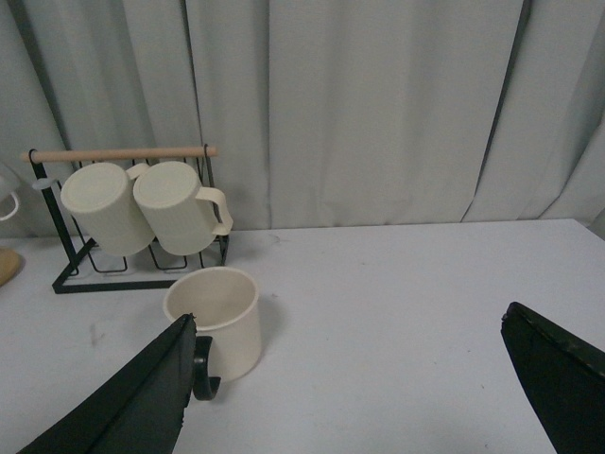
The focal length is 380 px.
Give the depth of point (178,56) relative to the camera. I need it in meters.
approximately 0.456 meters
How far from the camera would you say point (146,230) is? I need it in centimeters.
approximately 46.7 centimeters
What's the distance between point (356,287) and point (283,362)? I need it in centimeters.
approximately 16.2 centimeters
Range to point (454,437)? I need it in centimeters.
approximately 33.6 centimeters
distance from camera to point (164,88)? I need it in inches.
approximately 18.9 inches
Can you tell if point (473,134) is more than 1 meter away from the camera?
no
